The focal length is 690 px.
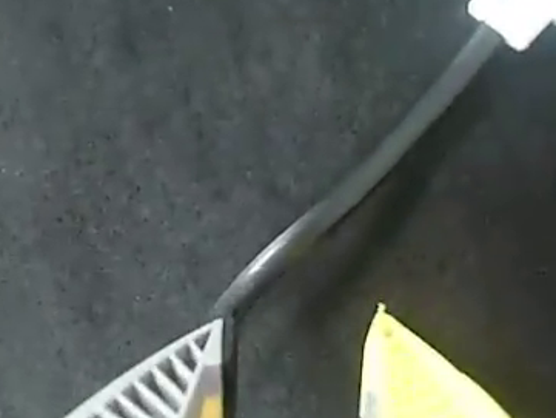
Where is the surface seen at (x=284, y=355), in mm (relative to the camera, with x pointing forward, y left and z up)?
(120, -1, -26)

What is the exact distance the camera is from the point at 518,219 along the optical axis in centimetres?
11.0

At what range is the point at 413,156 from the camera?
0.11m

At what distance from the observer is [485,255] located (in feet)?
0.36

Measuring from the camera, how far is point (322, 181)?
0.386 feet

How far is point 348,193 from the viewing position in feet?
0.38

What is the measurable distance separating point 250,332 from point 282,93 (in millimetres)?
42

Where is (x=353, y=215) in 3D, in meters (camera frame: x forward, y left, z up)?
(0.116, -0.013, -0.001)

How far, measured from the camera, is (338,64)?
117 mm

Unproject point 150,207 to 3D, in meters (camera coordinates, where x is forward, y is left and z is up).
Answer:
(0.126, 0.023, 0.000)

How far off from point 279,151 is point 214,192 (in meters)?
0.01

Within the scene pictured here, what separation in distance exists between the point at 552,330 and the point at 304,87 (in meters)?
0.06

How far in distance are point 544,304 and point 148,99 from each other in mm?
76

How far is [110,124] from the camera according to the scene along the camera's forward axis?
5.03 inches

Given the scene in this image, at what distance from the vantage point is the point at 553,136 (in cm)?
10.8

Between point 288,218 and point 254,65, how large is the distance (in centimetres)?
2.7

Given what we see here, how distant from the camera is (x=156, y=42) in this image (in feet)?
0.41
